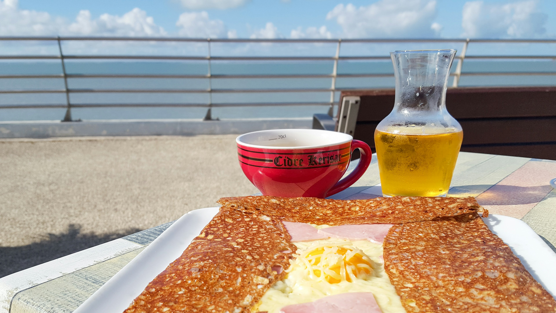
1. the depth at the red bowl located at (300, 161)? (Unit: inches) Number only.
20.2
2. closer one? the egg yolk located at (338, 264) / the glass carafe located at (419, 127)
egg yolk
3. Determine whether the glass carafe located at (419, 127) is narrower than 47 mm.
nope
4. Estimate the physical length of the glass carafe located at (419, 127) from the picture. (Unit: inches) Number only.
6.1
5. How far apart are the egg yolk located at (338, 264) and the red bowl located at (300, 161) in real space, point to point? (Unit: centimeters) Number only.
16.8
